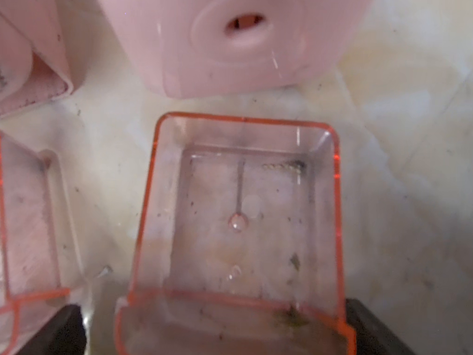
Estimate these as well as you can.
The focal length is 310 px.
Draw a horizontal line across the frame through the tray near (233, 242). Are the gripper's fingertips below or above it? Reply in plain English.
In the frame, the gripper's fingertips are below the tray near (233, 242).

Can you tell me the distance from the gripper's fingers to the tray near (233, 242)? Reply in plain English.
Straight-line range from the fingertips to the tray near (233, 242): 1.0 inches.

